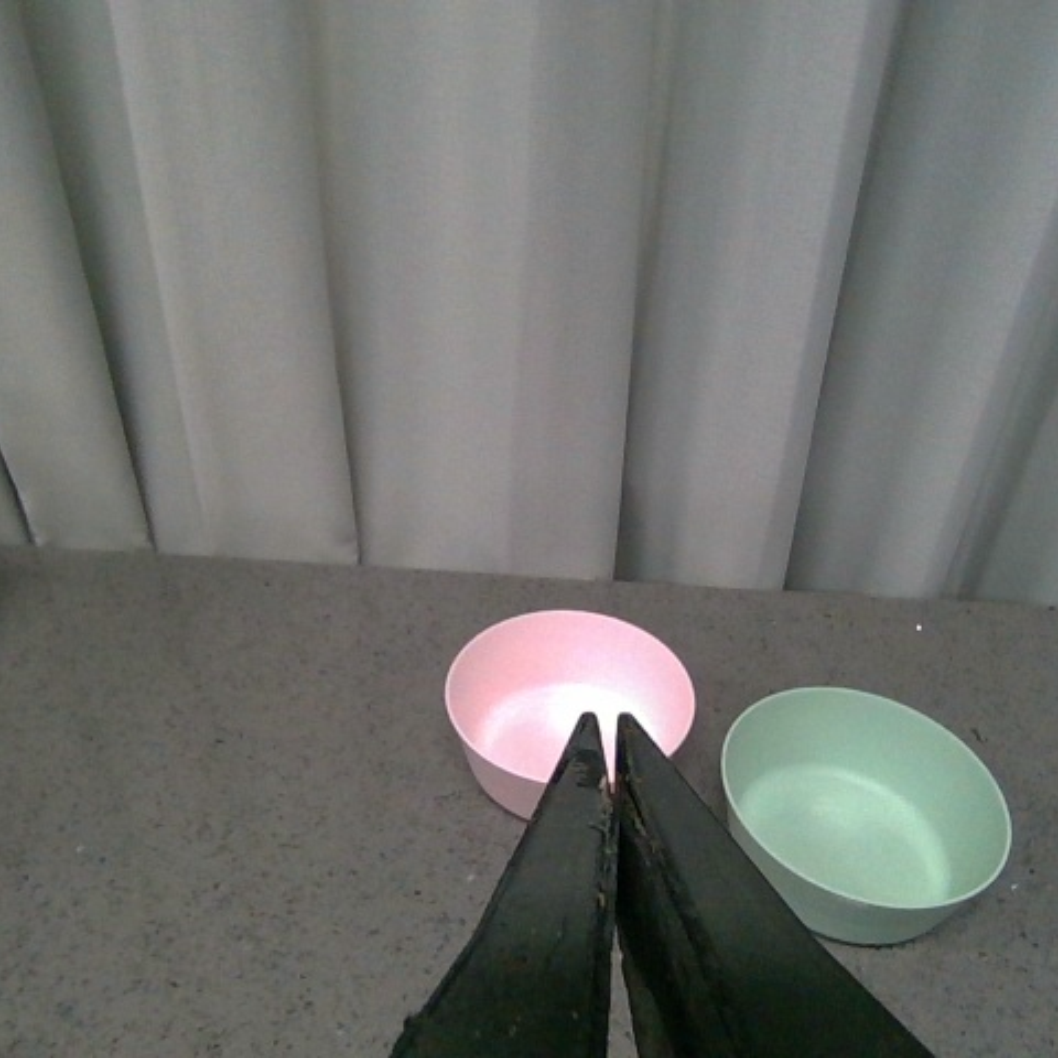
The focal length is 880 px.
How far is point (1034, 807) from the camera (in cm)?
42.5
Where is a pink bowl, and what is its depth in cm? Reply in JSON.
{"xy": [547, 666], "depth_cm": 47.9}
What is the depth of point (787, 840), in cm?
40.3
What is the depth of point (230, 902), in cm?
37.8
